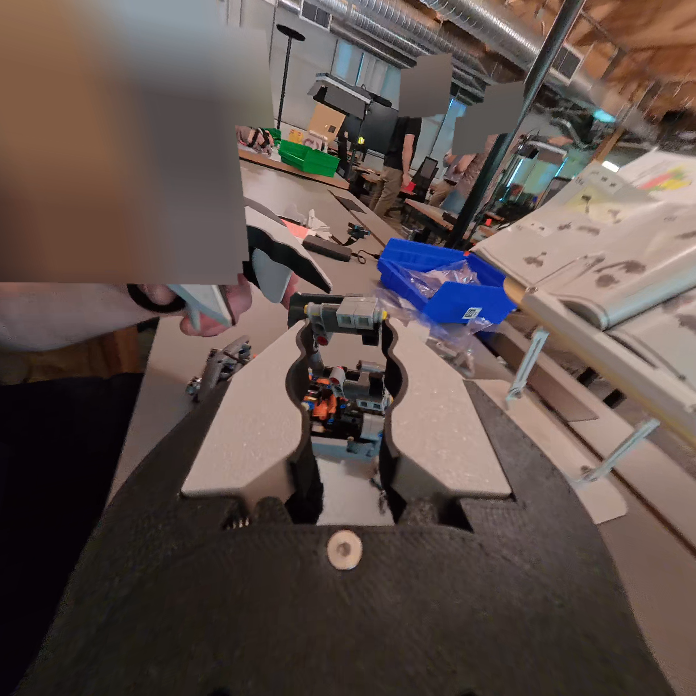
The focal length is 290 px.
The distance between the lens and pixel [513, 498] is 6 centimeters.
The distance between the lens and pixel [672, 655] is 25 centimeters.
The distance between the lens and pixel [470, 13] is 369 centimeters.
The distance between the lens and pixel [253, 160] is 155 centimeters.
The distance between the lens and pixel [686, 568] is 32 centimeters.
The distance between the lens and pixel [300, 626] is 4 centimeters.
